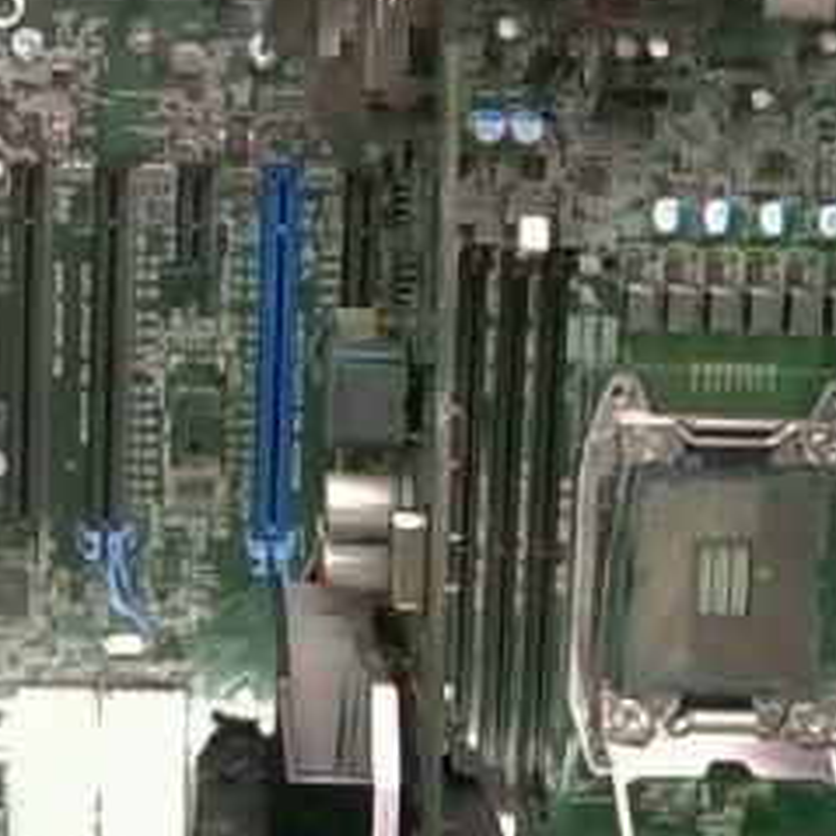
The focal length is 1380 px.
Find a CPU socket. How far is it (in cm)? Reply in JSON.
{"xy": [722, 529], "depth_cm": 34.8}
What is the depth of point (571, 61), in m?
0.335
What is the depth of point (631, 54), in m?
0.329
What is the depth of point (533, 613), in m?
0.347
